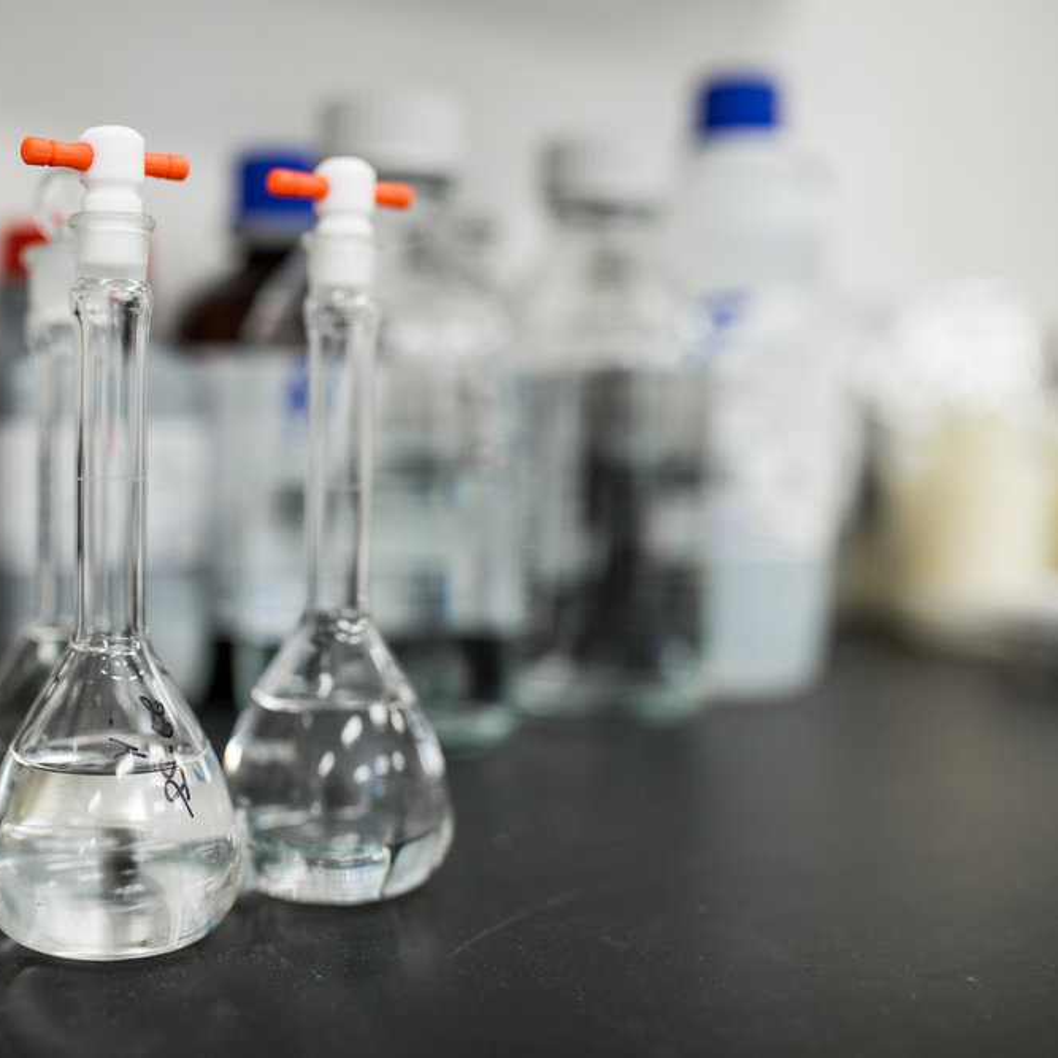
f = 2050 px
The span of the white plastic bottle at pixel [762, 394] along its longest direction is 24 centimeters.
The image puts the white stopper at pixel [113, 197] at a depth of 49 centimeters.
The longest side of the glass bottle neck at pixel [110, 425] is approximately 11 centimeters.
Of the glass volumetric flask at pixel [108, 698] and the amber glass bottle at pixel [249, 373], the one farther from the camera is the amber glass bottle.
Based on the photo, the length of the glass volumetric flask at pixel [108, 698] is estimated at 20 centimeters.
